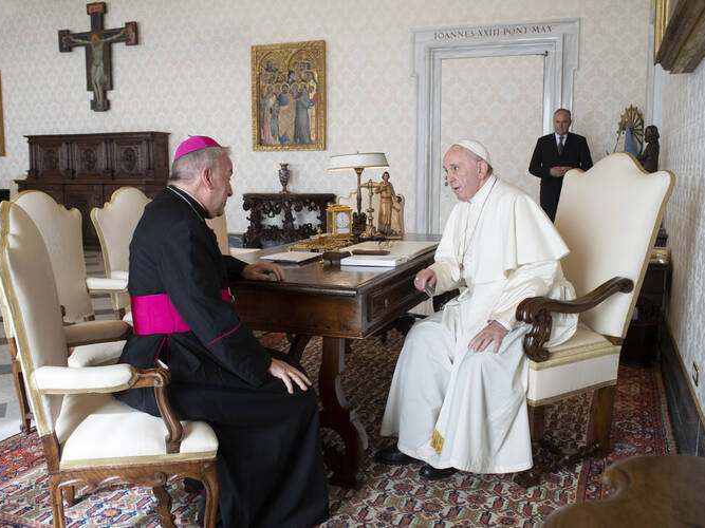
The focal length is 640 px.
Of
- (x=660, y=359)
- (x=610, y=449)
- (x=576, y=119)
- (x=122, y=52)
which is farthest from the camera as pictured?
(x=122, y=52)

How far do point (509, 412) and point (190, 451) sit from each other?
1.35 metres

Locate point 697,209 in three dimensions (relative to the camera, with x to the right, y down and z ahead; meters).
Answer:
(1.76, -0.28, 3.28)

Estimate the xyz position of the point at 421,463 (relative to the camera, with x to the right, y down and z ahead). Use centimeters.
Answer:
(32, 94, 301)

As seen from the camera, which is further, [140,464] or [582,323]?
[582,323]

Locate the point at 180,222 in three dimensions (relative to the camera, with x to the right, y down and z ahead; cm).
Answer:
(-60, -15, 223)

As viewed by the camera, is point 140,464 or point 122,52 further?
point 122,52

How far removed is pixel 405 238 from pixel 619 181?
5.38 ft

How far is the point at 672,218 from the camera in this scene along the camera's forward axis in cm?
487

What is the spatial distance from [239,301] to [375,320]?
24.3 inches

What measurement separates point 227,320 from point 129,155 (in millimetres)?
9142

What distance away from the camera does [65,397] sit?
2.19 metres

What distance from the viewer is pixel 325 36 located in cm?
943

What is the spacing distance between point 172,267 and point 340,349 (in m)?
0.85

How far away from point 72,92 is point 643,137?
30.2ft

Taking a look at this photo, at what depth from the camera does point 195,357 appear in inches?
89.2

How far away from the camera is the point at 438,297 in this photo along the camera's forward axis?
4.92 m

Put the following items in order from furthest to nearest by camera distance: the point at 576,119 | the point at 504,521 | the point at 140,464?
1. the point at 576,119
2. the point at 504,521
3. the point at 140,464

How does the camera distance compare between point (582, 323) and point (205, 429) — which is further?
point (582, 323)

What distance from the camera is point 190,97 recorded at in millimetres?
10332

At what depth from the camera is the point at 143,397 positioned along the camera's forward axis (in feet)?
7.18

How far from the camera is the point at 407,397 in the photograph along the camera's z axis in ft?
9.68

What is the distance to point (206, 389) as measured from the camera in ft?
7.29
